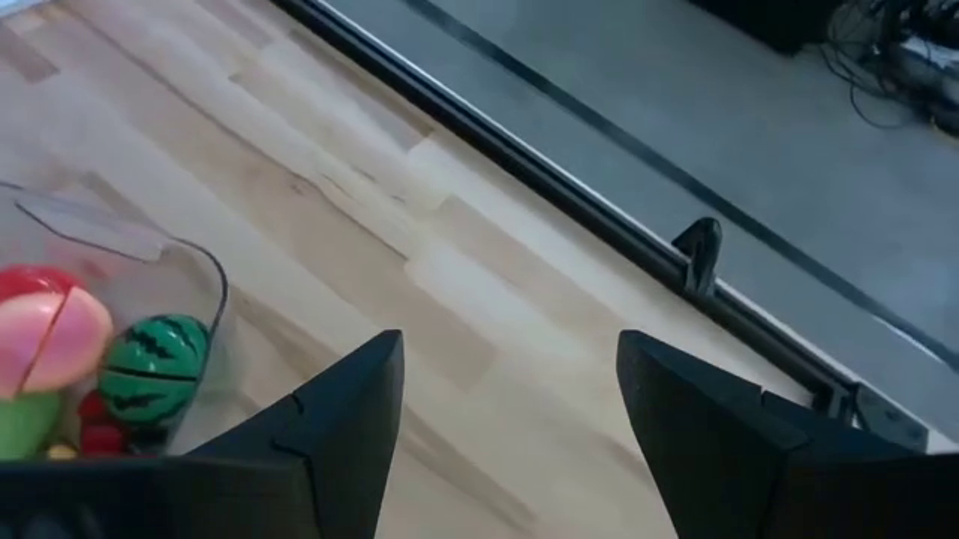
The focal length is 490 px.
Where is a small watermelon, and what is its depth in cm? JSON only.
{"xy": [158, 352], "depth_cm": 25.2}
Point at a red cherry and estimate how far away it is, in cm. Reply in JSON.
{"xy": [24, 277], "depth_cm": 27.0}
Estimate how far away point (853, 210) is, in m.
1.852
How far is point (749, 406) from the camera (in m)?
0.070
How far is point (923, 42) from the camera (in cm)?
223.3
